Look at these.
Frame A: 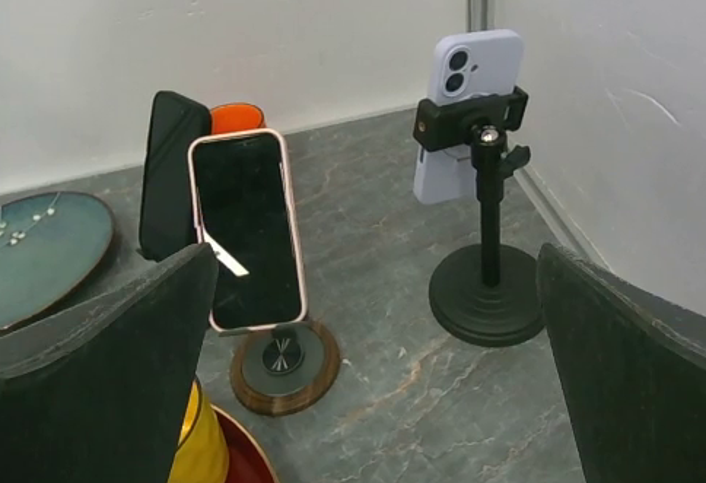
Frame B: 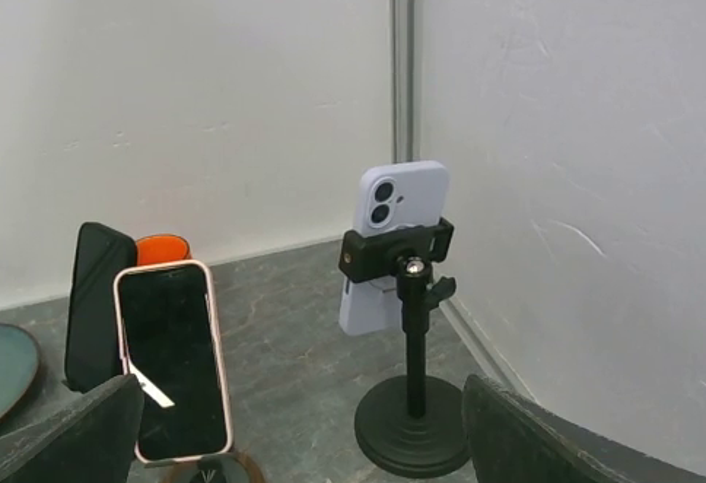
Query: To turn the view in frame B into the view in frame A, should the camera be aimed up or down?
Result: Down.
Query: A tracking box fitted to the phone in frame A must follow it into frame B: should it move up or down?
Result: Down.
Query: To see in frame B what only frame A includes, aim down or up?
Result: Down.
